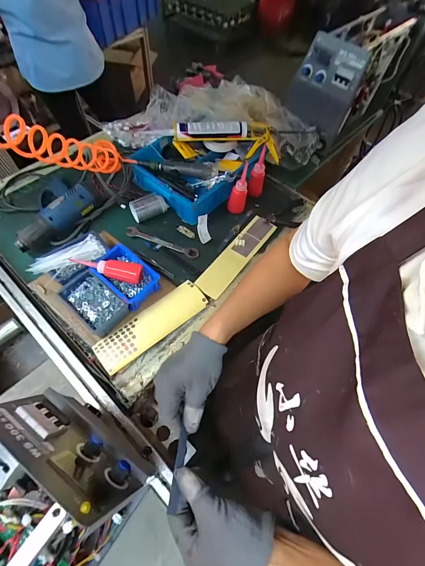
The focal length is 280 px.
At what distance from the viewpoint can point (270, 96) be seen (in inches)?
39.46

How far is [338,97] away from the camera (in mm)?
890

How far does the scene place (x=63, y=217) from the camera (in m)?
0.72

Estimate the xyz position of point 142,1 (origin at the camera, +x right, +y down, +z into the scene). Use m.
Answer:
(-0.385, -1.540, 1.527)

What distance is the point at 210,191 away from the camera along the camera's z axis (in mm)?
773

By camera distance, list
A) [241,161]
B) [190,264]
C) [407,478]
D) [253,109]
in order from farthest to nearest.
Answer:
[253,109] → [241,161] → [190,264] → [407,478]

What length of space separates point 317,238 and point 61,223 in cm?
67.4

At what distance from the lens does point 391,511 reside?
16.5cm

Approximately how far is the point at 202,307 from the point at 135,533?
43.0 centimetres

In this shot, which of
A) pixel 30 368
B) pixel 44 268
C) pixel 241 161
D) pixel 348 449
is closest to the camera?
pixel 348 449

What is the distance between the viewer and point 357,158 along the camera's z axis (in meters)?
1.55

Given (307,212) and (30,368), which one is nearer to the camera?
(307,212)

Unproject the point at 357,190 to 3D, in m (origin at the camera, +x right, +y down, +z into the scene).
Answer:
(0.127, -0.081, 0.245)

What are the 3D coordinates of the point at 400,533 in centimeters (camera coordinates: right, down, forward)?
(10.9, 14.6, 16.2)

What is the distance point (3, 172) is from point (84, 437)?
1046mm

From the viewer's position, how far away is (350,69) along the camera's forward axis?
84.5cm

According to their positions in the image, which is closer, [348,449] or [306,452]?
[348,449]

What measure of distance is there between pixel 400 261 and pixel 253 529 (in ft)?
0.97

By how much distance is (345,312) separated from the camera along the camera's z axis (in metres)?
0.22

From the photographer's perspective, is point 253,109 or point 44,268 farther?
point 253,109

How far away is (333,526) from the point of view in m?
0.20

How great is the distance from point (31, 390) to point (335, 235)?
2.127ft

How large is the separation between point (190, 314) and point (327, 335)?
0.47 meters
